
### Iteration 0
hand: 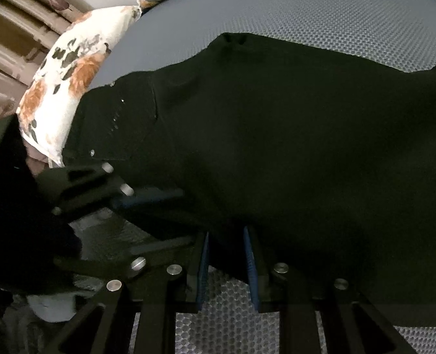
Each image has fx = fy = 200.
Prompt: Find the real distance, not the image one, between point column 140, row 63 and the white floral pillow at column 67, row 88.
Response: 0.394 metres.


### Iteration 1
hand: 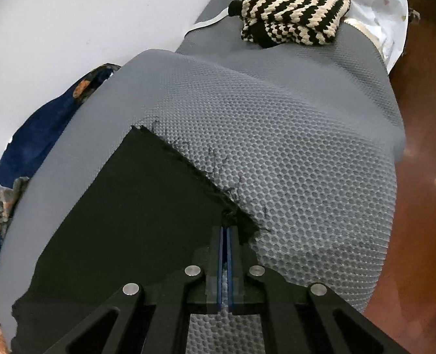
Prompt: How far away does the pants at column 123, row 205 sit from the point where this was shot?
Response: 0.194 metres.

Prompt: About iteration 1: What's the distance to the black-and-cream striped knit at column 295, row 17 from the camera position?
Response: 0.270 metres.

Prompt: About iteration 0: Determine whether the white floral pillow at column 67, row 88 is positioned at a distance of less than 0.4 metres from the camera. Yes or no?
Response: No.

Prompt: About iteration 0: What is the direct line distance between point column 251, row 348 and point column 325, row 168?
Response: 0.137 metres.

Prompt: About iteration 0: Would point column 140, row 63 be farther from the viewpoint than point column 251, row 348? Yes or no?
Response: Yes.

